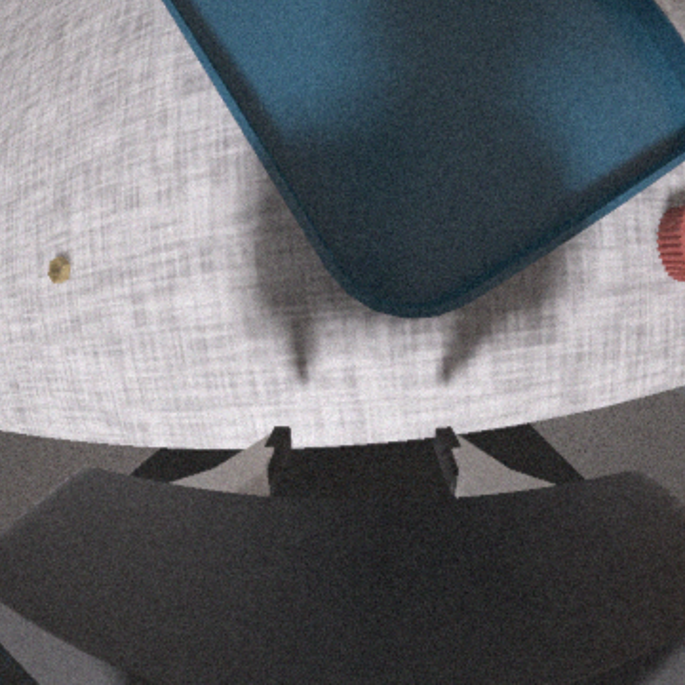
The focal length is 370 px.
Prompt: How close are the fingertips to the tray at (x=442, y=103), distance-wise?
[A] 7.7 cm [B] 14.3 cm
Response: [B]

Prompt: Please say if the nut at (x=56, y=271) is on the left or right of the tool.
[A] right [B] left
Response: [B]

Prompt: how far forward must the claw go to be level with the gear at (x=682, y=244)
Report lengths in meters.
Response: 0.009 m

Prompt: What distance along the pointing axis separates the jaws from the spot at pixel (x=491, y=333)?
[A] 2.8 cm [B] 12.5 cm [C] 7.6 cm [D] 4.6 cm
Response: [A]

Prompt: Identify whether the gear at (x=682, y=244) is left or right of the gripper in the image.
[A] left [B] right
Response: [B]

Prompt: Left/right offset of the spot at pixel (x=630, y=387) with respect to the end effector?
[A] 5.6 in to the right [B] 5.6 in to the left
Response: [A]

